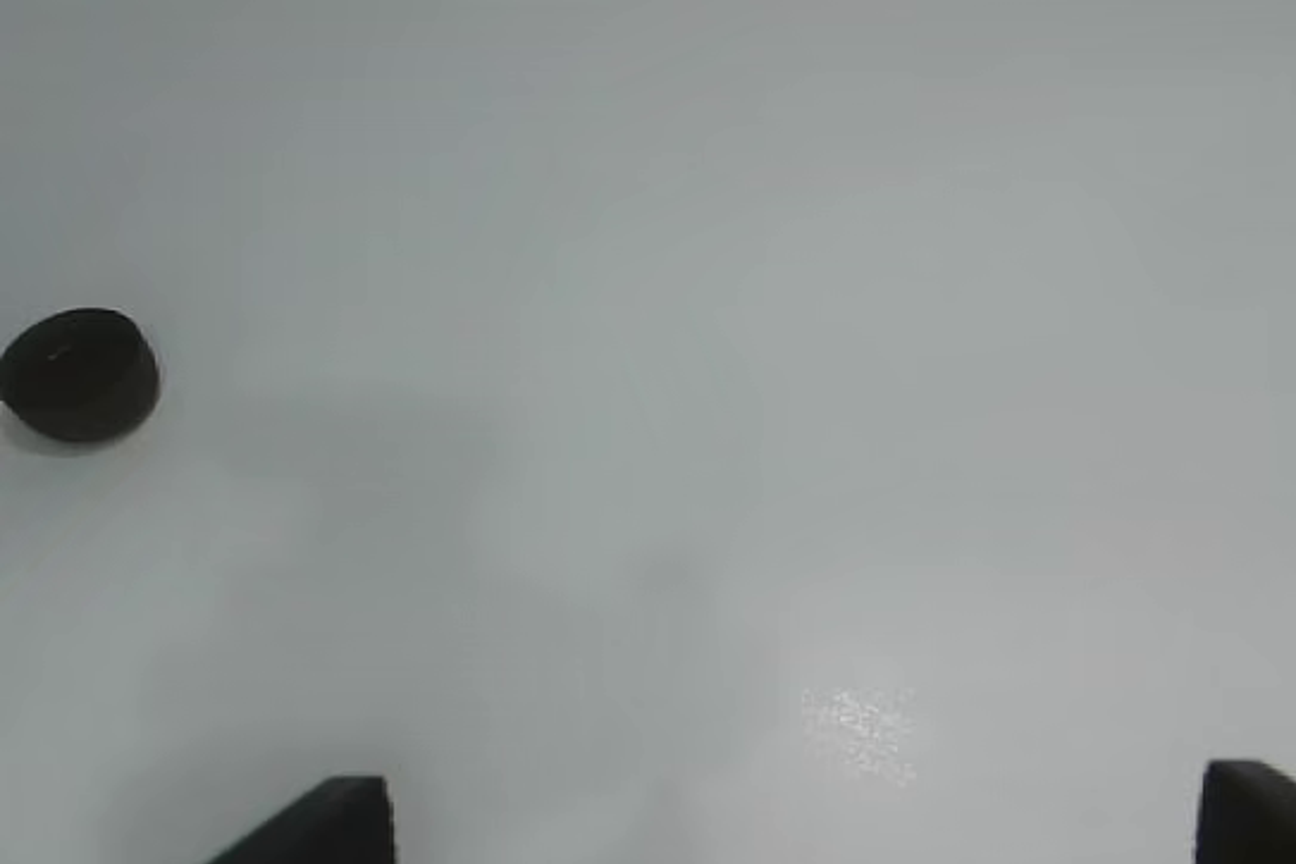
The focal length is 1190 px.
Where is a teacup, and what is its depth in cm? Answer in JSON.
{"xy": [84, 380], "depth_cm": 40.3}
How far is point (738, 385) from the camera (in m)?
0.43
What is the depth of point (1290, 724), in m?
0.38
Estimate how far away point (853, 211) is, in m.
0.47
